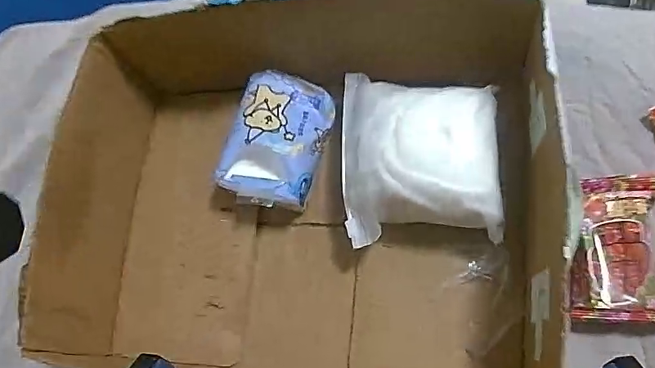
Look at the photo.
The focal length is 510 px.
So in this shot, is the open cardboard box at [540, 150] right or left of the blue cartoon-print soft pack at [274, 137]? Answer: Right
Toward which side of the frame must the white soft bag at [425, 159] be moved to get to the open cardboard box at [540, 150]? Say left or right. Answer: Right
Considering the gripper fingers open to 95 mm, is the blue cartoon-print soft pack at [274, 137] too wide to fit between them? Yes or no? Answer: No
